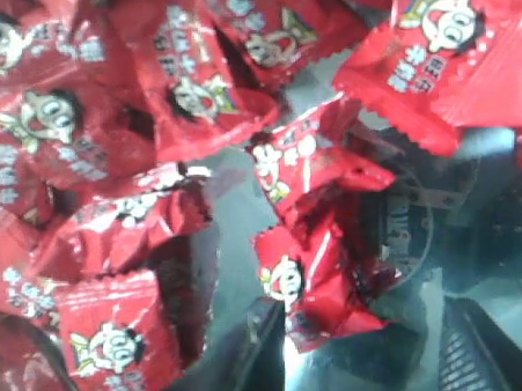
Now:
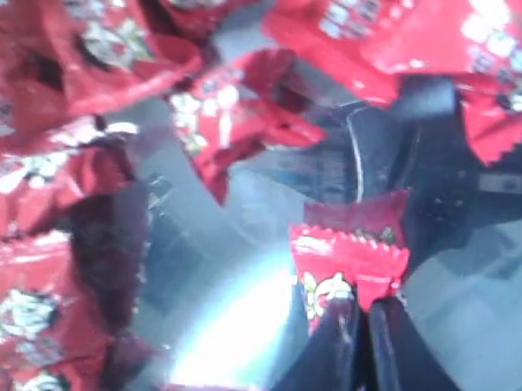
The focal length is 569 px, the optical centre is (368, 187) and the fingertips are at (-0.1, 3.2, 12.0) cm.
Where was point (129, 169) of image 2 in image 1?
[206, 211]
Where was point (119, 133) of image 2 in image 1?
[196, 177]
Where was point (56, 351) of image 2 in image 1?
[139, 384]
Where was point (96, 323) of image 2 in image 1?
[174, 358]
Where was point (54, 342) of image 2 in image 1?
[138, 376]
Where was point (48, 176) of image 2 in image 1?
[138, 216]
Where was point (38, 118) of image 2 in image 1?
[128, 164]
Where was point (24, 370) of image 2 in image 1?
out of view
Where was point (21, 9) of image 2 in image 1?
[116, 64]
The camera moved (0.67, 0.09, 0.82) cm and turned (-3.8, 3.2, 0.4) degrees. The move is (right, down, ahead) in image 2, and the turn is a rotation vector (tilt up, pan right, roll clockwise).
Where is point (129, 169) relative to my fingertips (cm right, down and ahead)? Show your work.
Same point in image 1: (206, 211)
Lens distortion: small
Corrected for the turn = (206, 211) rotated by (3.8, -3.2, -0.4) degrees = (171, 175)
Parallax in x = 171 - 129 = 42 px
Pixels from centre = 171 - 368 = -197 px
Depth = (focal length · move right - pixels from centre · move ahead) / parallax = (569 · 0.67 - (-197) · 0.82) / 42 = (381.23 - (-161.54)) / 42 = 542.77 / 42 = 12.9 cm
Right of the camera = (x - centre x) · depth / focal length = (129 - 368) · 12.9 / 569 = -5.4 cm
Down from the camera = (y - centre y) · depth / focal length = (169 - 187) · 12.9 / 569 = -0.4 cm
Offset = (right, down, depth) - fingertips = (-5.4, -0.4, 12.9) - (-0.1, 3.2, 12.0) = (-5.3, -3.6, 0.9) cm
Between the fingers? no
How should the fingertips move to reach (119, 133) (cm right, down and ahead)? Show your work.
Same point in image 1: (196, 177)
Lens distortion: small
Corrected for the turn = (196, 177) rotated by (3.8, -3.2, -0.4) degrees = (160, 140)
Parallax in x = 160 - 119 = 41 px
Pixels from centre = 160 - 368 = -208 px
Depth = (focal length · move right - pixels from centre · move ahead) / parallax = (569 · 0.67 - (-208) · 0.82) / 41 = (381.23 - (-170.56)) / 41 = 551.79 / 41 = 13.5 cm
Right of the camera = (x - centre x) · depth / focal length = (119 - 368) · 13.5 / 569 = -5.9 cm
Down from the camera = (y - centre y) · depth / focal length = (133 - 187) · 13.5 / 569 = -1.3 cm
Offset = (right, down, depth) - fingertips = (-5.9, -1.3, 13.5) - (-0.1, 3.2, 12.0) = (-5.8, -4.5, 1.5) cm
Between the fingers? no
